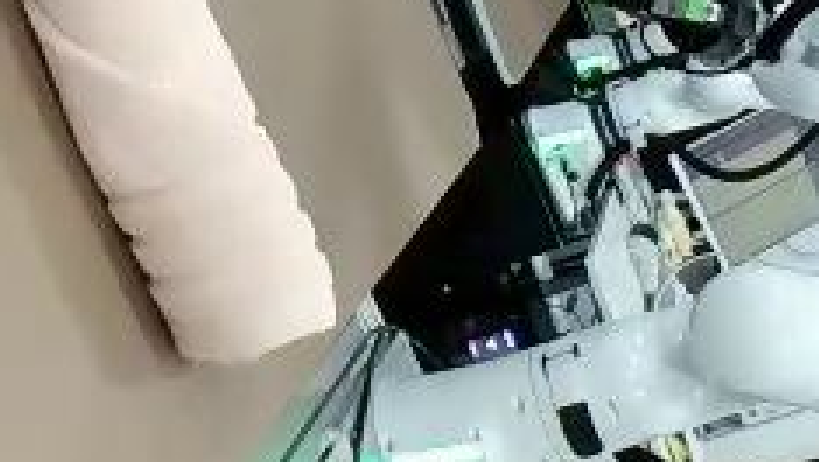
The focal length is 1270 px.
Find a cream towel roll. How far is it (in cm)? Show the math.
Position in the image: (159, 110)
Edge pixels: (83, 147), (241, 80)
Size in pixels = √((241 - 83)² + (147 - 80)²) = 172 px
Real size ≈ 7.1 cm
Distance from the camera = focal length × real size / size in pixels = 1270 × 7.1 / 172 = 52.4 cm
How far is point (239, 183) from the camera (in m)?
0.503
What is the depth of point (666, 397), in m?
1.023
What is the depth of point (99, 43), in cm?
47.5
